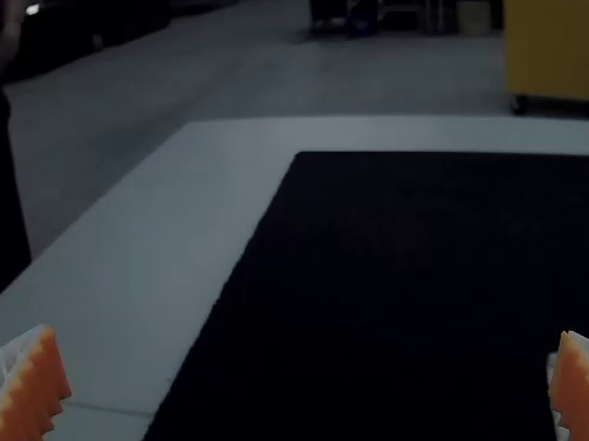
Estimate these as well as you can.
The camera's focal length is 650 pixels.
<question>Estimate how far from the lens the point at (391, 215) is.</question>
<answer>The camera is 704 mm from the point at (391, 215).</answer>
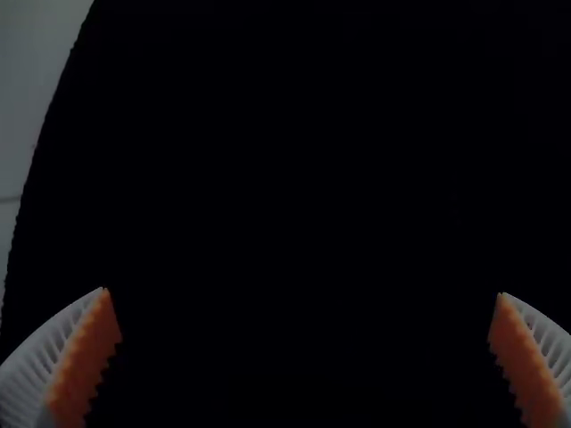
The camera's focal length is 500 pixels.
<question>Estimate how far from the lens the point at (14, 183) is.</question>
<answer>The camera is 270 mm from the point at (14, 183).</answer>
